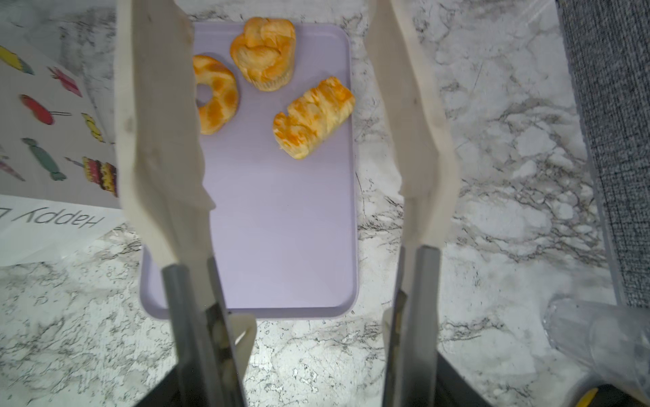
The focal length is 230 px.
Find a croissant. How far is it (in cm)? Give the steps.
Location: (321, 109)
Edges: (279, 145), (348, 89)
Span in the image = √((348 − 279)² + (145 − 89)²) = 89 px
Real span ≈ 11.1 cm
Distance from the camera = focal length × real span ÷ span in the image = 230 × 11.1 ÷ 89 = 28.7 cm
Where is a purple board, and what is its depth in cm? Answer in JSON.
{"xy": [283, 218], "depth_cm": 29.9}
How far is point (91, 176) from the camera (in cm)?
25.0
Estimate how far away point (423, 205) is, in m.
0.068
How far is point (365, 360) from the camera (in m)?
0.279
